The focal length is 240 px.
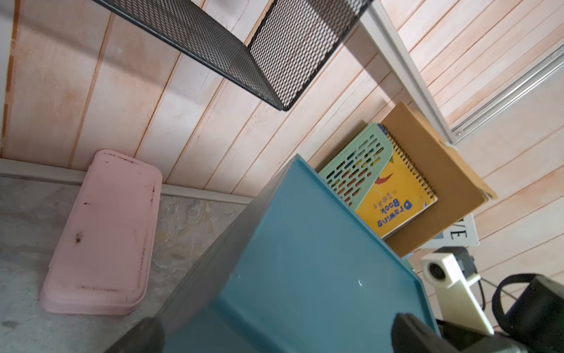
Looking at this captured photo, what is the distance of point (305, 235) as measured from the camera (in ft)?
0.540

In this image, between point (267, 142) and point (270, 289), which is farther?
point (267, 142)

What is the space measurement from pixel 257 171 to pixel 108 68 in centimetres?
30.9

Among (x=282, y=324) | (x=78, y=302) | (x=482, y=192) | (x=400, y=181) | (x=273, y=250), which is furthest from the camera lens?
(x=400, y=181)

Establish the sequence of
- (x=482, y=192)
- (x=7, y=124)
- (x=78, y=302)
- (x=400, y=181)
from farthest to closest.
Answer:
(x=400, y=181) → (x=482, y=192) → (x=7, y=124) → (x=78, y=302)

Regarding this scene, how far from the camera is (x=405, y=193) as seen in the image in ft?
1.504

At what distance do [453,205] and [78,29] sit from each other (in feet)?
1.780

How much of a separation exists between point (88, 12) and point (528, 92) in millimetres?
962

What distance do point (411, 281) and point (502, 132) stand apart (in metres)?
0.708

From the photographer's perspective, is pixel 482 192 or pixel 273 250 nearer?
pixel 273 250

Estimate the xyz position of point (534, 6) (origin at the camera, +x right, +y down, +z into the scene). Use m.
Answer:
(0.502, -0.316, 0.508)

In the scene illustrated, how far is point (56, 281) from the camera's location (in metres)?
0.221

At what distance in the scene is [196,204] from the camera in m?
0.424

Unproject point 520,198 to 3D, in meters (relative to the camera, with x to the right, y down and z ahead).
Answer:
(0.636, 0.057, 0.662)

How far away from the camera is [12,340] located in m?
0.200

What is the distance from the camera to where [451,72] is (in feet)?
1.839

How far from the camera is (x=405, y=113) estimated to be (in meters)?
0.489

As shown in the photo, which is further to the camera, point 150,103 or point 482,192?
point 482,192

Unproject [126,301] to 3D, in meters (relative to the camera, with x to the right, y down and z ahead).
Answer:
(-0.163, 0.123, 0.248)

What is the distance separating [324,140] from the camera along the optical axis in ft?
1.824

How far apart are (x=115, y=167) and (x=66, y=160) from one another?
0.224ft

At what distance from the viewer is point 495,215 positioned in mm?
689

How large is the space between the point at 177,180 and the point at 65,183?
0.159 metres
